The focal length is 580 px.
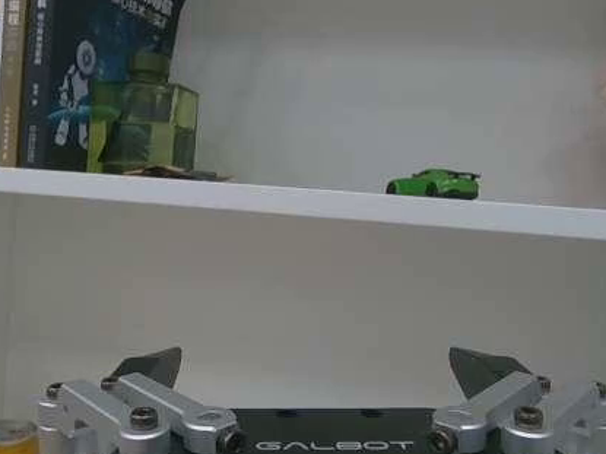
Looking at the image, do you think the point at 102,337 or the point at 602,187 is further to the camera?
the point at 102,337

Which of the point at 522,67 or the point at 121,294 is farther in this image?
the point at 121,294

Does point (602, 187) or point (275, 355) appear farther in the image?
point (275, 355)

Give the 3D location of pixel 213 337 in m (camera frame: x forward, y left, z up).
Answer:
(0.636, 0.101, -0.124)

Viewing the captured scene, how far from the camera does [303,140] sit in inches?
24.30

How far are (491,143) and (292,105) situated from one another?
0.21m

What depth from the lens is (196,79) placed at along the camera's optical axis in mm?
636

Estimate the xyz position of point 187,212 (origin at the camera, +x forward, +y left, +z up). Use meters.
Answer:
(0.641, 0.131, 0.017)

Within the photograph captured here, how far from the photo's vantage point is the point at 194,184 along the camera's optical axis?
39.0 centimetres

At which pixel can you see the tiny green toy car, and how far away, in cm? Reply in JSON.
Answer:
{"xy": [432, 183], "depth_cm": 42.3}

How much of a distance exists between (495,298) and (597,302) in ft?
0.32

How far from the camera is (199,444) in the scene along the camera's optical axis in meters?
0.12

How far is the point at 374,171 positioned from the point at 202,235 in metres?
0.20

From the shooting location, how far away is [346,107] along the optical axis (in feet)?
2.00

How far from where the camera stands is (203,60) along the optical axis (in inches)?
24.94

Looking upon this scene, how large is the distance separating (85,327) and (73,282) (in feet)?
0.18

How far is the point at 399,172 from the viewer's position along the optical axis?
602 millimetres

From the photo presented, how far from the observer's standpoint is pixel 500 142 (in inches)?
22.97
